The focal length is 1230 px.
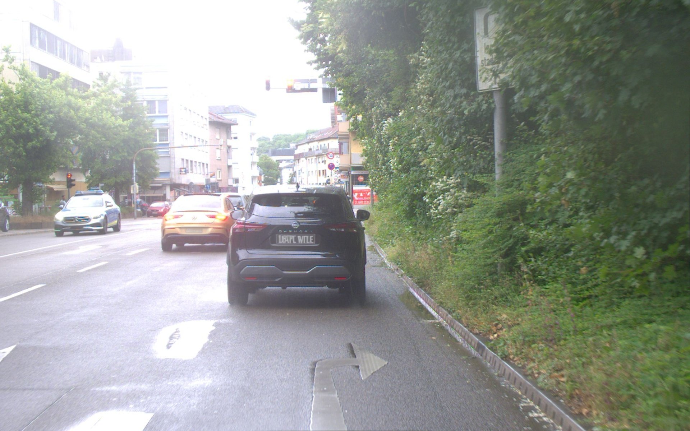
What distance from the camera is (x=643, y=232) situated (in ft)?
27.0

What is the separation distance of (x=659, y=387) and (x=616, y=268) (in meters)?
2.64

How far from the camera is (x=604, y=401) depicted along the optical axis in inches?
299

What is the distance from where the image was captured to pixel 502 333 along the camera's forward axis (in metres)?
11.8

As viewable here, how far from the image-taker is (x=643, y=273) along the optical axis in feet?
25.1

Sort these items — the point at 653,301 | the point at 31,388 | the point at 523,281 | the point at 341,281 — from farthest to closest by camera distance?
the point at 341,281
the point at 523,281
the point at 31,388
the point at 653,301

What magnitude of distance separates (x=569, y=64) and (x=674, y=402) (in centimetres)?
215

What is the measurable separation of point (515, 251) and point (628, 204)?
12.4 ft

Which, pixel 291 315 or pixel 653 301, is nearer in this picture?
pixel 653 301

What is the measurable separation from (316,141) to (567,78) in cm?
795

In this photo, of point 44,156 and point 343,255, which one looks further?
point 44,156

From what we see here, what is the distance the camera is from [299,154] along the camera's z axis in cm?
1509

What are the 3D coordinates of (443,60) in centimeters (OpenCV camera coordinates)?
(113, -168, 1377)

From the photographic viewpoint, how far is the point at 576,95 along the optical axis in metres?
7.24

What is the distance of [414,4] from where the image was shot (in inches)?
636

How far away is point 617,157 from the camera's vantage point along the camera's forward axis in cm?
902

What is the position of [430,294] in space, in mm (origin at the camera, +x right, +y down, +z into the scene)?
(1244, 1174, 17447)

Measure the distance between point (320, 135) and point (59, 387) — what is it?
636 cm

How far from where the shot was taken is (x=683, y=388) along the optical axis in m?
6.47

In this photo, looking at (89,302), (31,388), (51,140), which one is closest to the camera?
(31,388)

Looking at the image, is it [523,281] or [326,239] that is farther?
[326,239]

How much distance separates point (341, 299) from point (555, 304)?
4.30 meters

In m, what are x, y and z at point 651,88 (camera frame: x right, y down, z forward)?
(1.76, -0.69, 7.02)
